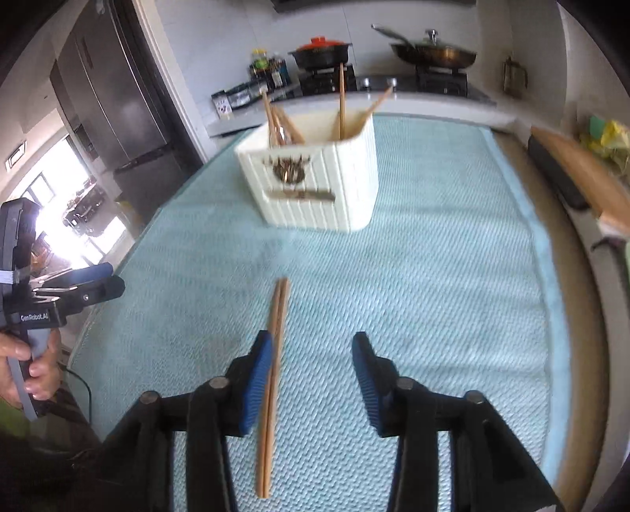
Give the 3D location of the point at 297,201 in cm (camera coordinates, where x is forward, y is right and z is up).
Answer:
(29.2, -1.7, 8.8)

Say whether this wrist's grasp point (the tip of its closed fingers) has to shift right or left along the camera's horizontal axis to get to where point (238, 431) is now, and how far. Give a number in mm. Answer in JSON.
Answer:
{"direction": "left", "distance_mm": 24}

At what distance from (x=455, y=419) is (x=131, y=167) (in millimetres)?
1554

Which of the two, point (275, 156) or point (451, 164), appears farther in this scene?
point (451, 164)

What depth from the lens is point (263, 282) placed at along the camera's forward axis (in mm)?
291

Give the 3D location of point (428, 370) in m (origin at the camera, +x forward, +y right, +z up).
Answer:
(0.188, 0.106, -0.089)

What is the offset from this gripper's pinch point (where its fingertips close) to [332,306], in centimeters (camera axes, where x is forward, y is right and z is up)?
(12.2, 2.1, 0.1)

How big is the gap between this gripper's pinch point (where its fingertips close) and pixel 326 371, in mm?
99

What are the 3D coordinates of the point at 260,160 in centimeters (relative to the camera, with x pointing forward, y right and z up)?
(25.3, -5.9, 12.9)

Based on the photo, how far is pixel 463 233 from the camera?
0.876ft

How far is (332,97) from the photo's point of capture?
58.4 centimetres

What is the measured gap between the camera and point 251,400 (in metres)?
0.07

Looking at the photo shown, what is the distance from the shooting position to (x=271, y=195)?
0.30 meters

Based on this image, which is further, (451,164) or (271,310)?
(451,164)

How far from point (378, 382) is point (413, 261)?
214 mm

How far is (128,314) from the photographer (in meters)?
0.32

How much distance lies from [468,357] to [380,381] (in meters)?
0.17

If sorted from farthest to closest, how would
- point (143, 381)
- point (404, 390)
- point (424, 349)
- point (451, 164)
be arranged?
point (451, 164)
point (143, 381)
point (424, 349)
point (404, 390)

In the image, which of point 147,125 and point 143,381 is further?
point 147,125

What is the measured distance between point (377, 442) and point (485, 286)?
0.647 ft

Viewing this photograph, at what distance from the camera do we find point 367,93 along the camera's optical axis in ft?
1.85

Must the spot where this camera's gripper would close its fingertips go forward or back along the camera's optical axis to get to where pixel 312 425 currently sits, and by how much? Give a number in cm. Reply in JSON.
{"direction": "forward", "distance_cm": 5.4}

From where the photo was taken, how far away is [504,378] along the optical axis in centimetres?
15.7

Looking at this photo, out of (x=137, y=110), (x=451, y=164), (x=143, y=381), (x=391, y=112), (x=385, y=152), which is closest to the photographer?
(x=143, y=381)

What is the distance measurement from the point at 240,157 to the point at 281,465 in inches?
12.96

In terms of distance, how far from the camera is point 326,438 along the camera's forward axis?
17.3 cm

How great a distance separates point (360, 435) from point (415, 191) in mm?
337
